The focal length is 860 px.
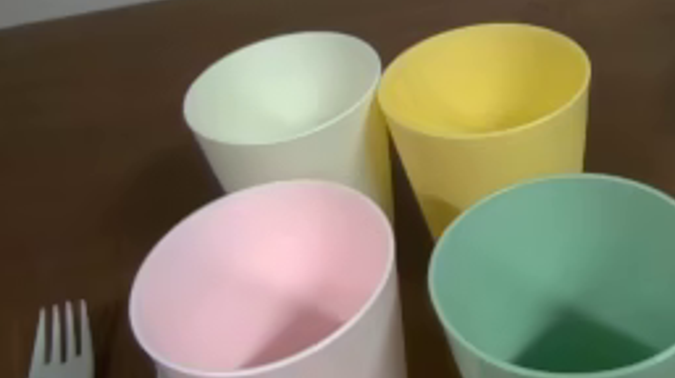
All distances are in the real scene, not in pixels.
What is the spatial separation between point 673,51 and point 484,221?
248mm

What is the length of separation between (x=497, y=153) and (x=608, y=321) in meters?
0.066

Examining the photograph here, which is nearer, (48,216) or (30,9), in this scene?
(48,216)

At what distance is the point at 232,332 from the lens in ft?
0.959

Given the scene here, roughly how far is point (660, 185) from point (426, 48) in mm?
123

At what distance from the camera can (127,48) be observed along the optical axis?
0.577 metres

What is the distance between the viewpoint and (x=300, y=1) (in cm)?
58.1

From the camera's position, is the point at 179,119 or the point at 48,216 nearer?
the point at 48,216

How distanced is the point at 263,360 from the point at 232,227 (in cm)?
5.3

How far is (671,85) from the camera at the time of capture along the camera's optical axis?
16.26 inches

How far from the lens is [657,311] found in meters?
0.249

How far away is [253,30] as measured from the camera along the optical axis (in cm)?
56.0

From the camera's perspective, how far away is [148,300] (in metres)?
0.255

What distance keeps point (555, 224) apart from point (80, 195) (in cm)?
27.8

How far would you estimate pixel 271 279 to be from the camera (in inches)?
11.62

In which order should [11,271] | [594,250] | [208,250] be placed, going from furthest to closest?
[11,271]
[208,250]
[594,250]

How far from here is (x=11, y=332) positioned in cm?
38.5

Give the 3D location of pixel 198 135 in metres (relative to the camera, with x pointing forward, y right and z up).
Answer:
(0.313, -0.048, 0.019)

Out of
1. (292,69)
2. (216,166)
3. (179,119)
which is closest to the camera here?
(216,166)

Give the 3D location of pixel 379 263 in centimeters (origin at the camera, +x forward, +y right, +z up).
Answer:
(25.3, 1.3, -2.2)

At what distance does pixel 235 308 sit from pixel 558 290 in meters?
0.105

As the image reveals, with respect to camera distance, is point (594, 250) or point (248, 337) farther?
point (248, 337)

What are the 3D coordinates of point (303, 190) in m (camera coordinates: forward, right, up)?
(0.275, -0.010, 0.000)
